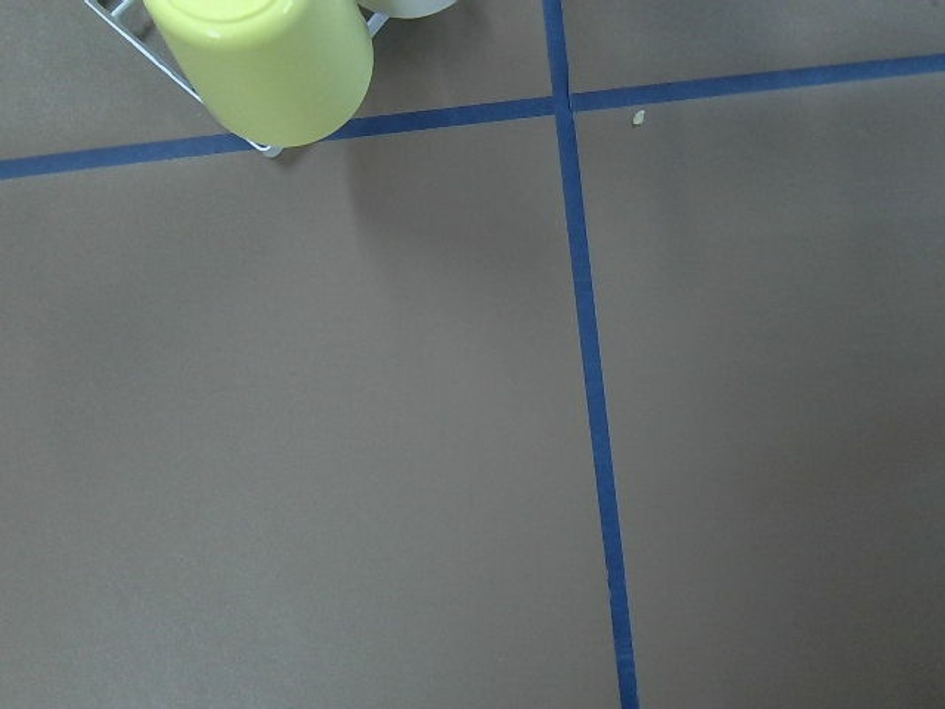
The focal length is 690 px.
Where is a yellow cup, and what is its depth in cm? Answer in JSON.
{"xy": [276, 67], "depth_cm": 22.6}
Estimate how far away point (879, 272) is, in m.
0.370
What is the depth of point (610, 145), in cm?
36.6
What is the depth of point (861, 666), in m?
0.377
